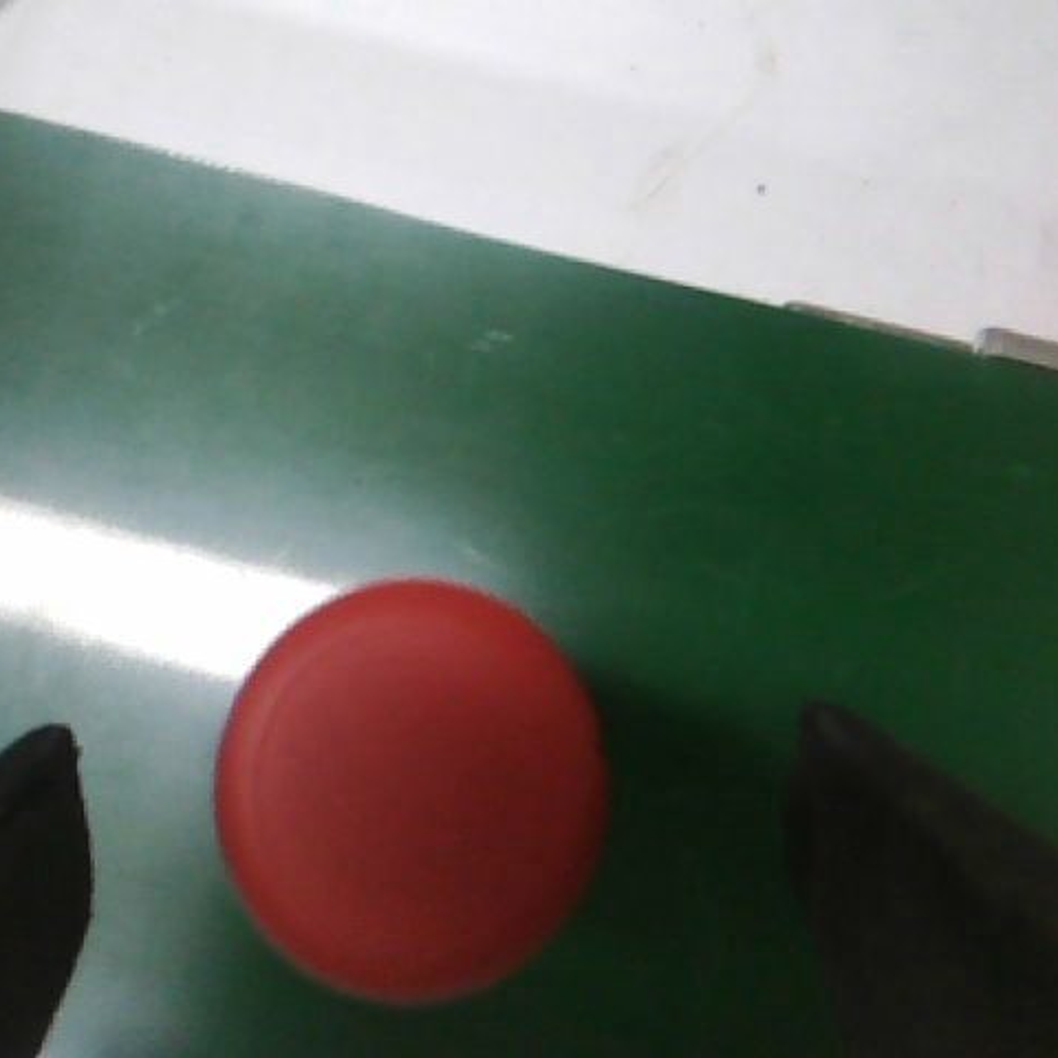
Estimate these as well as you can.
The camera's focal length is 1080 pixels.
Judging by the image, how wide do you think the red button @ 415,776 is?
37mm wide.
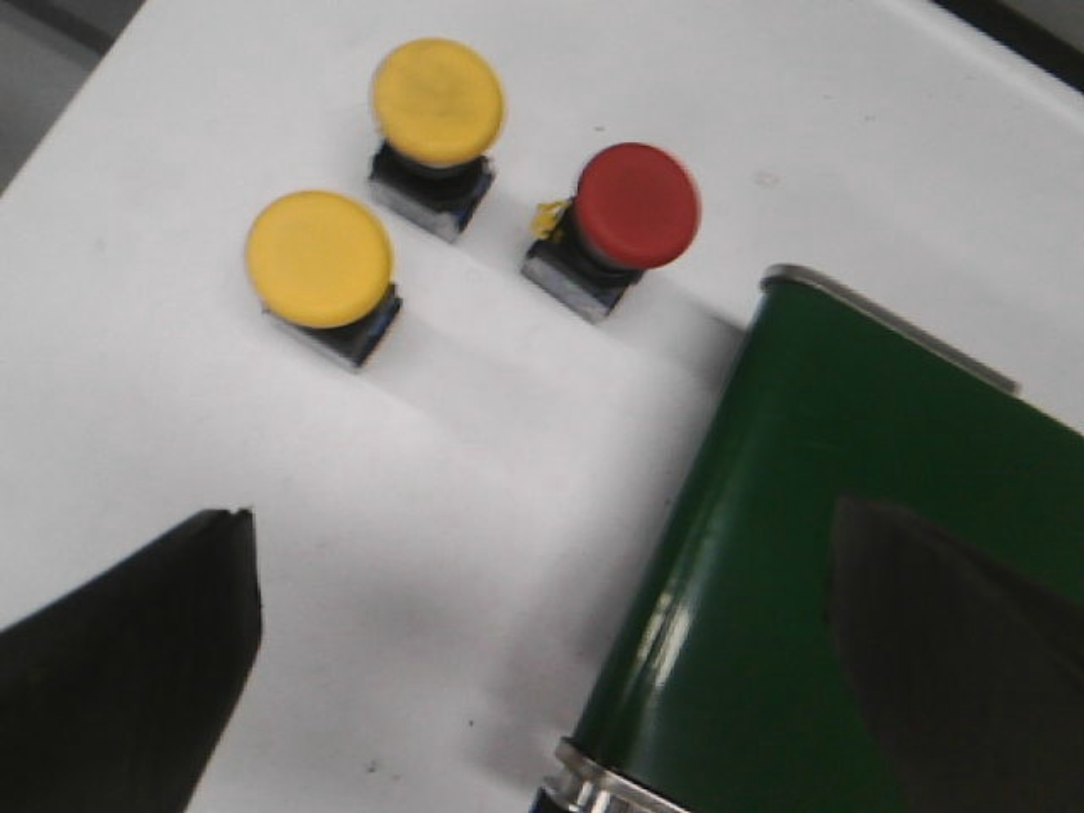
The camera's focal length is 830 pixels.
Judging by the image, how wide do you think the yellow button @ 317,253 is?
37mm wide.
